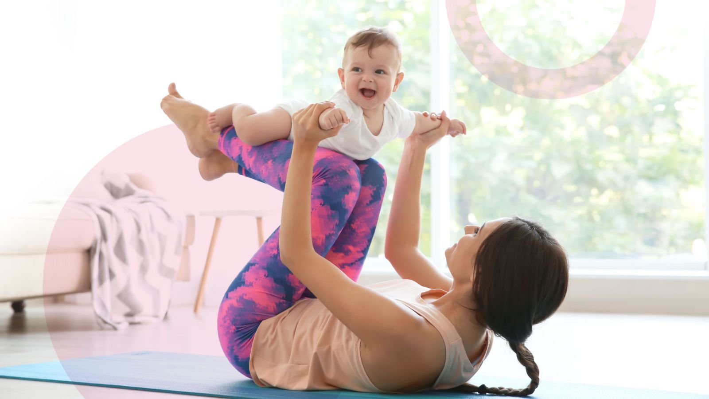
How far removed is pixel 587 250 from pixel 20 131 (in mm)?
3095

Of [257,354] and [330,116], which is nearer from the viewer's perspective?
[330,116]

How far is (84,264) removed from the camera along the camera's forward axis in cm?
288

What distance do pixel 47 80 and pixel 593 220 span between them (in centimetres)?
306

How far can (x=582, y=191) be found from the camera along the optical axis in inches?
152

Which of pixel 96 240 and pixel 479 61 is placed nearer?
pixel 96 240

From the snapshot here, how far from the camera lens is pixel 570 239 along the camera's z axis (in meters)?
3.88

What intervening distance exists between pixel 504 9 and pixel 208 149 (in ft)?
8.54

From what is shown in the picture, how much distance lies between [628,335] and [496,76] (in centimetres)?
183

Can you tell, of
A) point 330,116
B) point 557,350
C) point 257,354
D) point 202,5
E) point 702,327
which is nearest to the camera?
point 330,116

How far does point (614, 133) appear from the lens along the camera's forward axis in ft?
12.5

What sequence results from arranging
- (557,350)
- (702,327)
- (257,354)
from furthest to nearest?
(702,327)
(557,350)
(257,354)

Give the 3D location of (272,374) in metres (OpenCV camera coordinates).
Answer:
(-0.17, 0.36, 1.41)

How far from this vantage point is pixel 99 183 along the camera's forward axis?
9.68ft

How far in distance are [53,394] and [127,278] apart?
1475mm

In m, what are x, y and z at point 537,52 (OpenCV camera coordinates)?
(1.05, -0.84, 3.89)

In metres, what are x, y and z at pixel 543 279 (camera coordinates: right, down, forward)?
(0.34, 0.14, 1.21)

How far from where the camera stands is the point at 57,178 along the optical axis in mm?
3559

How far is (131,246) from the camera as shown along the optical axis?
296 cm

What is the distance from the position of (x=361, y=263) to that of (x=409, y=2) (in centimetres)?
296

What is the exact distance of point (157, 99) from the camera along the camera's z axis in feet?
10.7

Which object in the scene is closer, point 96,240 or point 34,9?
point 96,240

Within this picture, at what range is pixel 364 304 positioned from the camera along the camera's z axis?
1.19m
